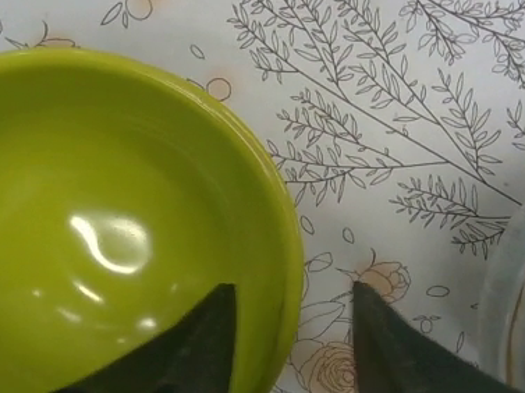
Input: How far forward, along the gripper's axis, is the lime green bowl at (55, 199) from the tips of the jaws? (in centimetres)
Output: 3.1 centimetres
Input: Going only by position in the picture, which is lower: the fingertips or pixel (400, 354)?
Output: pixel (400, 354)
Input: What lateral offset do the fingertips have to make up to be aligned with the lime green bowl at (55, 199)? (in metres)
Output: 0.073 metres left
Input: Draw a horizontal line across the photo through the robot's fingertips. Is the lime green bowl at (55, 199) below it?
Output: no
